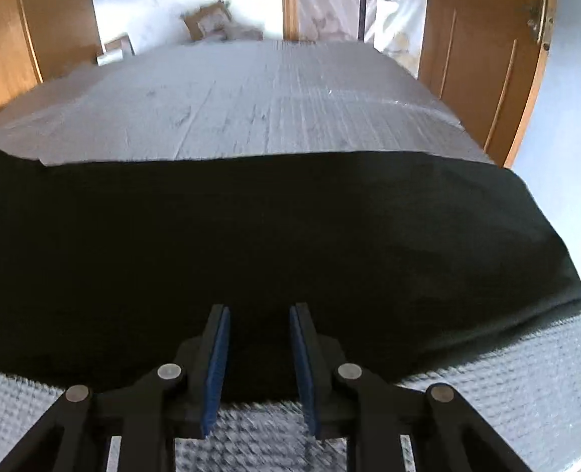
> what depth is the point at (x=55, y=236) at
[cm]
Roughly 15.0 cm.
> Please compute the straight-line distance between the point at (x=105, y=35) and the point at (x=354, y=233). [cm]
Straight line: 170.8 cm.
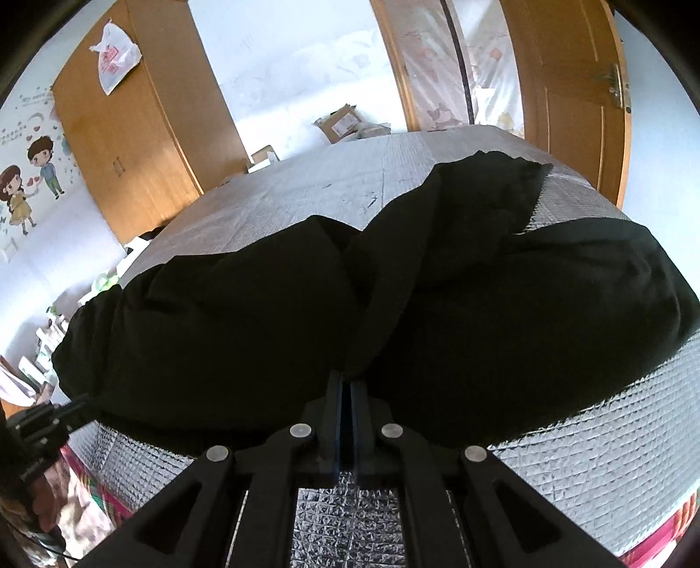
> what depth is the point at (x=228, y=260) at
[cm]
Roughly 18.4 cm.
> Please compute the straight-line distance between the point at (x=228, y=260) and the point at (x=484, y=360). [cm]
Straight line: 17.8 cm.
